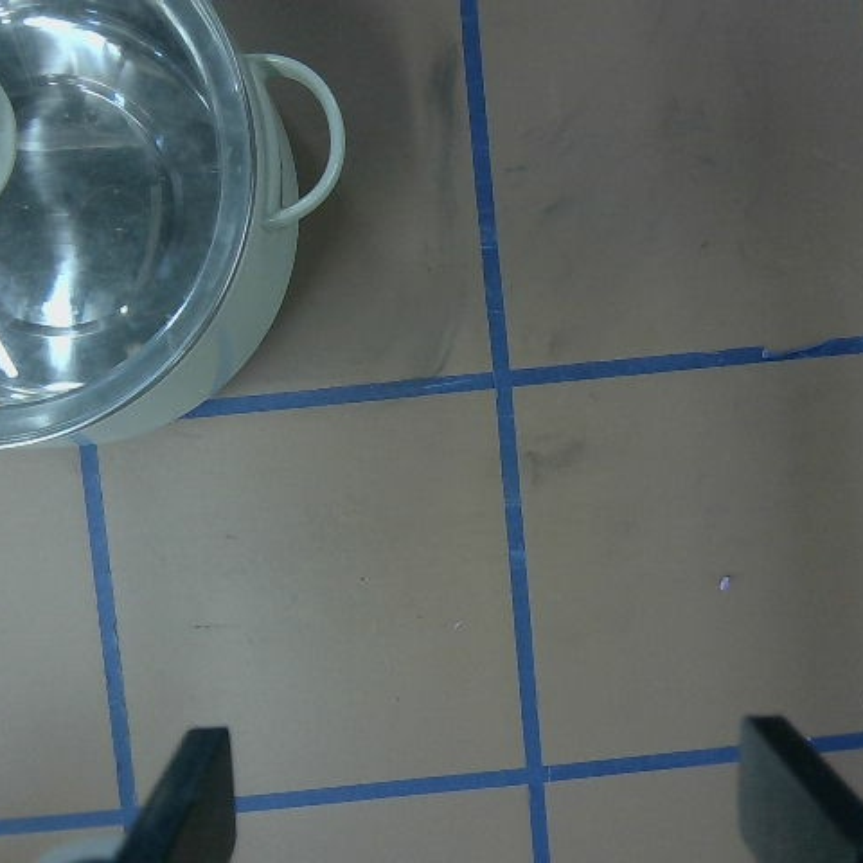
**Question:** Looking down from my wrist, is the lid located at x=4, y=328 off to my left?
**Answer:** Yes

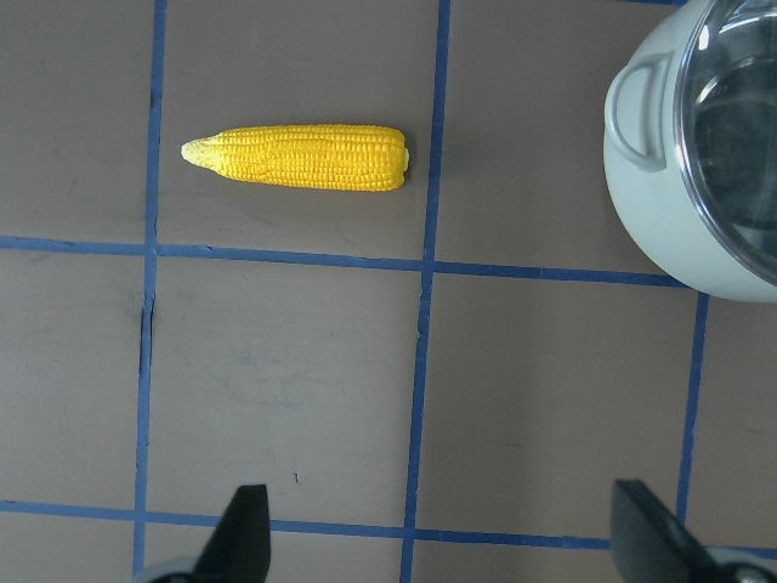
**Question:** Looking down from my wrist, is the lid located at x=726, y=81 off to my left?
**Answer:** No

